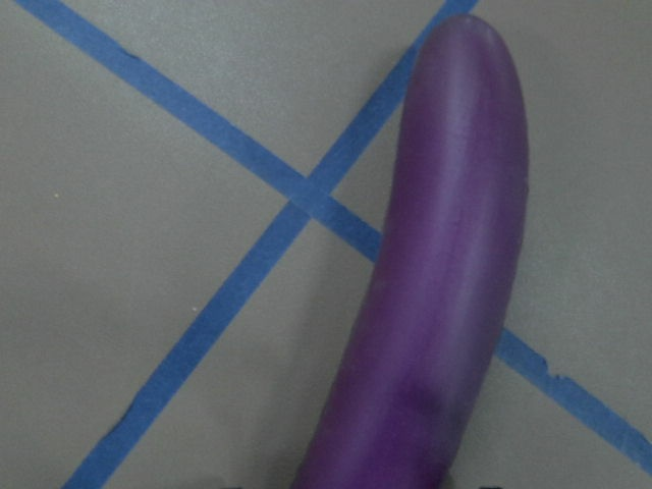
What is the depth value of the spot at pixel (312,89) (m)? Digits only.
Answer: 0.17
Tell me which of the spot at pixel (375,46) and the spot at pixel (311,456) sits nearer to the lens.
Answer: spot at pixel (311,456)
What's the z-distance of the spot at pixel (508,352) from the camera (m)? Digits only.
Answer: 0.16
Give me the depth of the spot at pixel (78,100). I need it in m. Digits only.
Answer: 0.16
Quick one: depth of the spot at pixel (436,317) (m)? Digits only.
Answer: 0.13
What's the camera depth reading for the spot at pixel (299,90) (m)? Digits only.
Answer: 0.17
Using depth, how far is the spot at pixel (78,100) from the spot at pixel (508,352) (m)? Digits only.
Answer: 0.17
